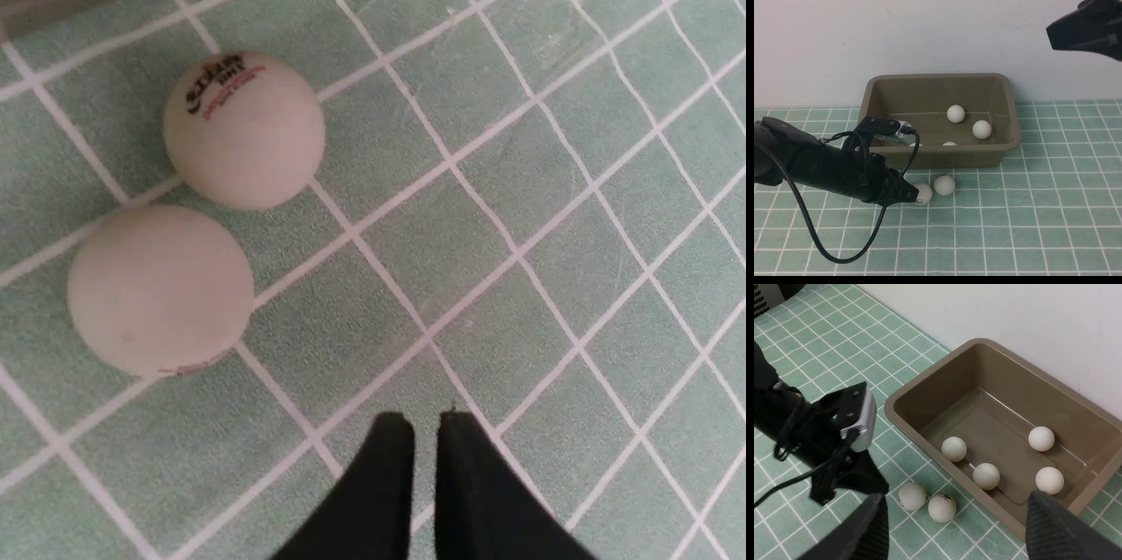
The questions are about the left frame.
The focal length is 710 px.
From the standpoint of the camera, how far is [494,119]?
24.4 cm

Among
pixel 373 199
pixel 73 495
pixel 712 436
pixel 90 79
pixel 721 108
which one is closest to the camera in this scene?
pixel 73 495

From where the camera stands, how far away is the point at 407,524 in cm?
9.1

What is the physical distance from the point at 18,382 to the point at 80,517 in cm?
3.4

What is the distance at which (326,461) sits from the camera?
0.635 feet

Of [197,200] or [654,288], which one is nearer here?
[197,200]

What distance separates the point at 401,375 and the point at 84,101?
0.369 ft

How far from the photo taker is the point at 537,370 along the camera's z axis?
0.755 ft

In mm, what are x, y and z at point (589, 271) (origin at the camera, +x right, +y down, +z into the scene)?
(77, -3, 248)

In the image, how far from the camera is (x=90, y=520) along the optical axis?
0.548 ft

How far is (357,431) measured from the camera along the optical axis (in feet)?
0.654

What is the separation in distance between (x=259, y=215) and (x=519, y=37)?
12.3 centimetres

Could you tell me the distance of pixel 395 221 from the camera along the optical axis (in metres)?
0.218

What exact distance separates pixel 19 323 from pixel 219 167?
5.8 cm

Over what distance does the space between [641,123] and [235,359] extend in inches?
7.32

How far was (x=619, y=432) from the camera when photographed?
0.788 ft

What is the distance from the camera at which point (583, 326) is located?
0.242 meters

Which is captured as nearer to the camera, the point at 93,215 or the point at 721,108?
the point at 93,215

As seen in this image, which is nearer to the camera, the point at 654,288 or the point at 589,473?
the point at 589,473

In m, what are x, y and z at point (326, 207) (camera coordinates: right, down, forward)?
(-0.014, -0.021, 0.209)

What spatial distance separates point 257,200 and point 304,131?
21 mm

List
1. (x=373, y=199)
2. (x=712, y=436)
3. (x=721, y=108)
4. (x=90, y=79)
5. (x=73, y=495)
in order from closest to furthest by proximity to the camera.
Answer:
(x=73, y=495)
(x=90, y=79)
(x=373, y=199)
(x=712, y=436)
(x=721, y=108)

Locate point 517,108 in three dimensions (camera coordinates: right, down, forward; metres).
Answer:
(0.051, -0.061, 0.249)
